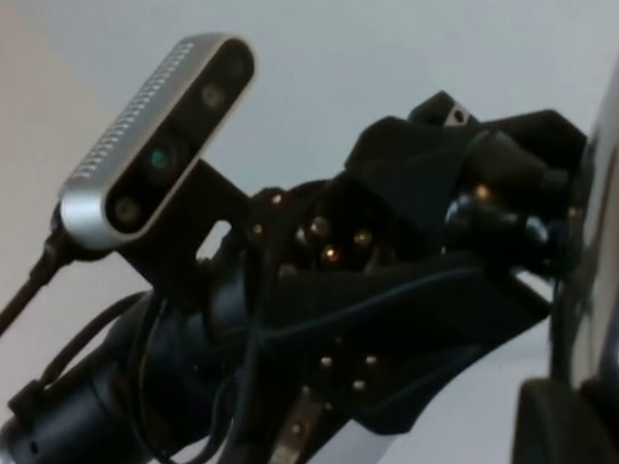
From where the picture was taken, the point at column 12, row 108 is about 121.0 centimeters away.
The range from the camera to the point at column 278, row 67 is 105.8 centimeters.
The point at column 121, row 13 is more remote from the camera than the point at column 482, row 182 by 96.2 centimeters.
